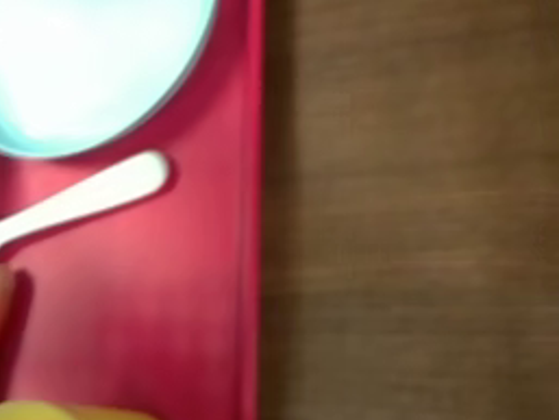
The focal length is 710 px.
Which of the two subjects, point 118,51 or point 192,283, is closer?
point 192,283

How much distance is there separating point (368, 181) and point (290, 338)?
80 millimetres

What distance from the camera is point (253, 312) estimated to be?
1.055 feet

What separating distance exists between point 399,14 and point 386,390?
174 millimetres

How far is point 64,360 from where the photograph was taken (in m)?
0.359

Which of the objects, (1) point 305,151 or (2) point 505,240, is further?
(1) point 305,151

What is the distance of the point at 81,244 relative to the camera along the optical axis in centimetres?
36.9

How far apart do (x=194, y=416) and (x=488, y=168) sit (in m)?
0.173

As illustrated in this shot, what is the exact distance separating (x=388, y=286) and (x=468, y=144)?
72mm

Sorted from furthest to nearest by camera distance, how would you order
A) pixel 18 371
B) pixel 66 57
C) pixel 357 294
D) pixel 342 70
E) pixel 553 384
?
1. pixel 66 57
2. pixel 18 371
3. pixel 342 70
4. pixel 357 294
5. pixel 553 384

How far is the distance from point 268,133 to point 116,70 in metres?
0.099

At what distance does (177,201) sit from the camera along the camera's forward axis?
1.166 ft

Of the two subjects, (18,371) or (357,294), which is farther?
(18,371)

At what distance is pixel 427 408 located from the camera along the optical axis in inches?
11.77

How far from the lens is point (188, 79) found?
0.367m

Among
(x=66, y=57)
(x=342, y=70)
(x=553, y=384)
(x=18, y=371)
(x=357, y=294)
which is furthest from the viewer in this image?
(x=66, y=57)

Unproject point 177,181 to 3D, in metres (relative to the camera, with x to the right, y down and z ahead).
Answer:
(-0.052, -0.015, 0.357)

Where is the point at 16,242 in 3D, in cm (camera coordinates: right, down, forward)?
(-14.5, 1.8, 38.4)

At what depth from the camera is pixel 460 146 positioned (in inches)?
12.40

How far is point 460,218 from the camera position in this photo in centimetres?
30.9

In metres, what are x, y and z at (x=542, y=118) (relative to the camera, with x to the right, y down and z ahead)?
(0.112, -0.039, 0.305)

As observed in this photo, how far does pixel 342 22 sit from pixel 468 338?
0.160 meters

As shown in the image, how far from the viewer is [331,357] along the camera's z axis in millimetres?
316
